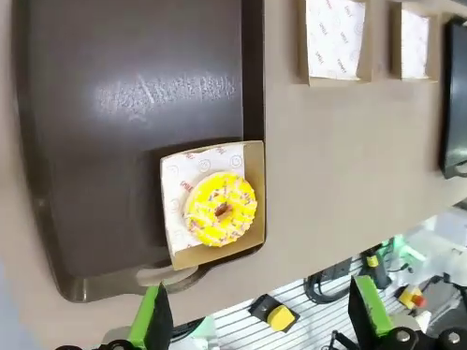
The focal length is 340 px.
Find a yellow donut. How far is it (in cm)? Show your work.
Pixel: (220, 207)
Edges: (193, 235), (247, 181)
Span in the image = √((247 − 193)² + (235 − 181)²) = 76 px
True span ≈ 9.4 cm
Distance from the camera = focal length × true span / span in the image = 340 × 9.4 / 76 = 42.1 cm
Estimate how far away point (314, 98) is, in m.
0.49
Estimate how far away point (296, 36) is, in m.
0.45
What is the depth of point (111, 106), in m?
0.34
